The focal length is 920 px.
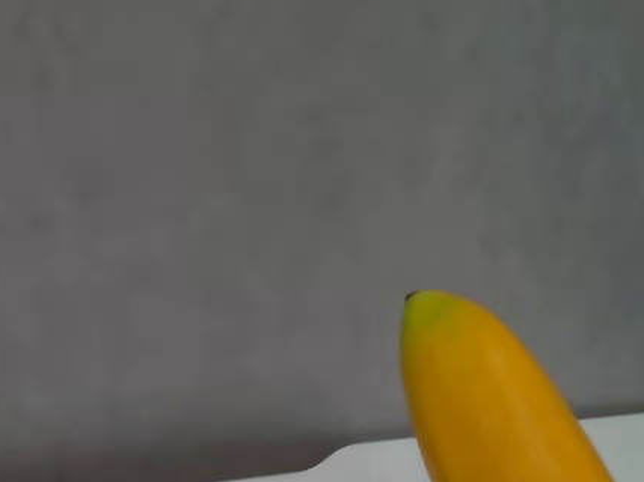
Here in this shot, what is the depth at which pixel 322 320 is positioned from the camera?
61.5cm

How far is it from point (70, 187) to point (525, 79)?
285 mm

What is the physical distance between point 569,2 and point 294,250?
9.01 inches

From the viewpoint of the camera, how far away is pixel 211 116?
52.7 cm

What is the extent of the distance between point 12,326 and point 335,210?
7.93 inches

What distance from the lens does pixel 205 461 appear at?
2.069 ft

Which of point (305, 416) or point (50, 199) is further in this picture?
point (305, 416)

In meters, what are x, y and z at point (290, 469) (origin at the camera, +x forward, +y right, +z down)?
(0.664, -0.023, 0.166)

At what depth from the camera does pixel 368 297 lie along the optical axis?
2.032ft

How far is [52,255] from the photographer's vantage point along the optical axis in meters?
0.529

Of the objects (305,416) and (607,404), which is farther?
(607,404)

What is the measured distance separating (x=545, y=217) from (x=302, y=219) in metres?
0.182

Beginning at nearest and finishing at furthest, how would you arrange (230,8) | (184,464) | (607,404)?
1. (230,8)
2. (184,464)
3. (607,404)

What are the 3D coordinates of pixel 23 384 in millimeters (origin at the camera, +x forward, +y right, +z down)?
(554, -176, 85)

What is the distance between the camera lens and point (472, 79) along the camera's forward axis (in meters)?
0.569

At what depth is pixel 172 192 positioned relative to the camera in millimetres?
539

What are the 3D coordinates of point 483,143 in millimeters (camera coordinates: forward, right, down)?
(595, 105, -63)

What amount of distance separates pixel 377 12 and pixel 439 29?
41 mm

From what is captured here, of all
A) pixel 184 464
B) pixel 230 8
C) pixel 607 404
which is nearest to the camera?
pixel 230 8

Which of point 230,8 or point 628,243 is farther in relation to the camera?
point 628,243

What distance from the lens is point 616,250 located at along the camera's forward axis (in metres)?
0.680

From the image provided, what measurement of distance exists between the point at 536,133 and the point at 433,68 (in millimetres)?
94

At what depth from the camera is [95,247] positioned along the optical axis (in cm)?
53.6
